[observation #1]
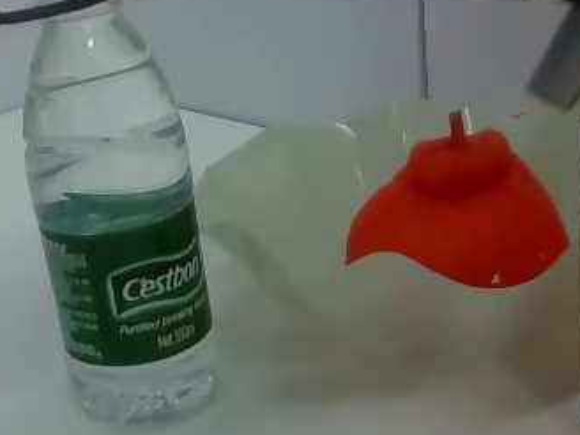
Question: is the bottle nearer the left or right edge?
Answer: left

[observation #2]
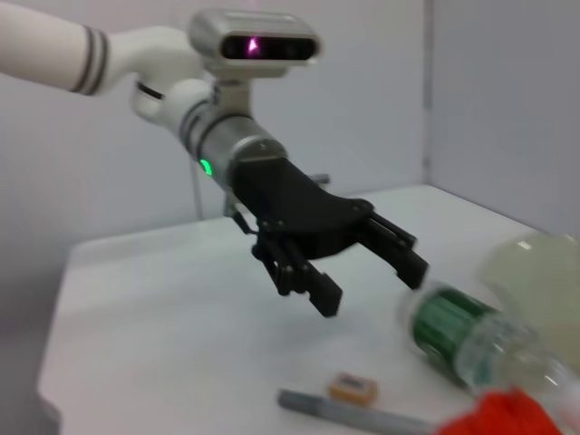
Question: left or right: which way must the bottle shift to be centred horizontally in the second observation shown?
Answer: left

